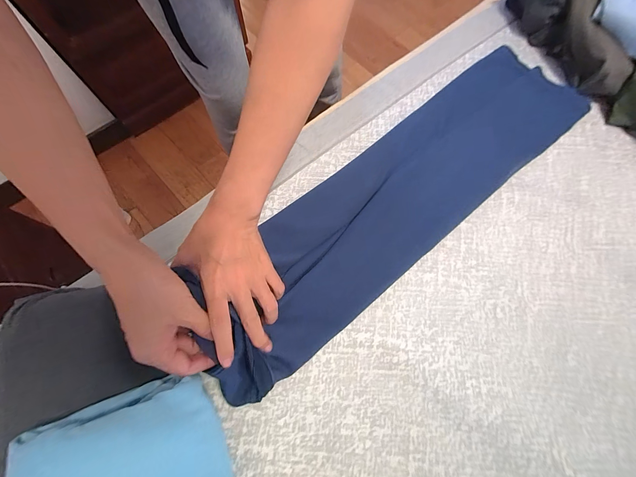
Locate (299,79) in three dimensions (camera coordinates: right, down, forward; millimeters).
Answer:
(-16, -139, 235)

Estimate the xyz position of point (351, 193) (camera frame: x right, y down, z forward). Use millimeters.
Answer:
(49, -67, 398)

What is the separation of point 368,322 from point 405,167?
9.46 inches

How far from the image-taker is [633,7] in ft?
1.470

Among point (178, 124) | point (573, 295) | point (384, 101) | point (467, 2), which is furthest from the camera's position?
point (467, 2)

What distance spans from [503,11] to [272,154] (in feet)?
2.201

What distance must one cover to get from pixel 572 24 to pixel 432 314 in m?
0.589

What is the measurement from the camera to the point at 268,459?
299 mm

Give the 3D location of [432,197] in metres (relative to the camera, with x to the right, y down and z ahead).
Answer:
(0.171, -0.061, 0.401)

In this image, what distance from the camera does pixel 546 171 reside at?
0.443 m

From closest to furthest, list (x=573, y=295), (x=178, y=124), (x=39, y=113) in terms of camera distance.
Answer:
(x=39, y=113) → (x=573, y=295) → (x=178, y=124)

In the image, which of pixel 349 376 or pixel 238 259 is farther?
pixel 349 376

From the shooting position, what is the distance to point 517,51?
534 millimetres

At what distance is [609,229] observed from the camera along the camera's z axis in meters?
0.397

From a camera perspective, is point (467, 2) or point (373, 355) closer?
point (373, 355)

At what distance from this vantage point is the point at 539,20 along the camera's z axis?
0.512m

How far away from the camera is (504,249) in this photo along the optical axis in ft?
1.295

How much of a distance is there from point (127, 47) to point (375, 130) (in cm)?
78.7

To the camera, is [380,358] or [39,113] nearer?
[39,113]

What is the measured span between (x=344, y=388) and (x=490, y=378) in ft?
0.595

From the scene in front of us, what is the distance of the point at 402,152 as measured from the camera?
428 mm

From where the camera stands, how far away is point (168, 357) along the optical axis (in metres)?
0.240

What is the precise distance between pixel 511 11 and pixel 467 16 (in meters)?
0.081
